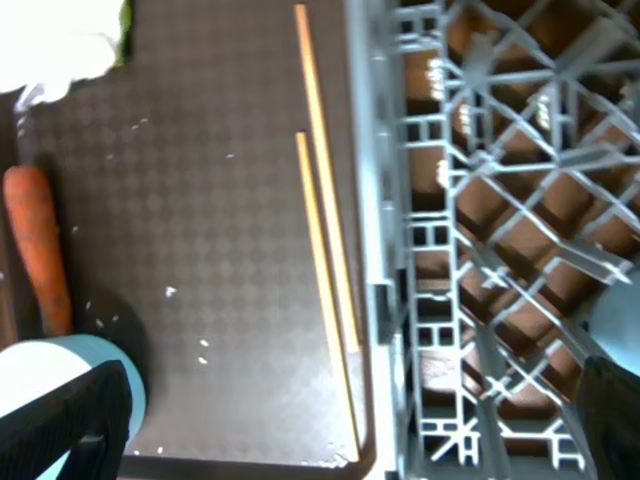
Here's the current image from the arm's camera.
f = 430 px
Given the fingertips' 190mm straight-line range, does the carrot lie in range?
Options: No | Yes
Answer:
No
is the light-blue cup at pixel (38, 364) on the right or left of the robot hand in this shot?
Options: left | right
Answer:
left
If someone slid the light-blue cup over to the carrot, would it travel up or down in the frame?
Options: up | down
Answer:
up
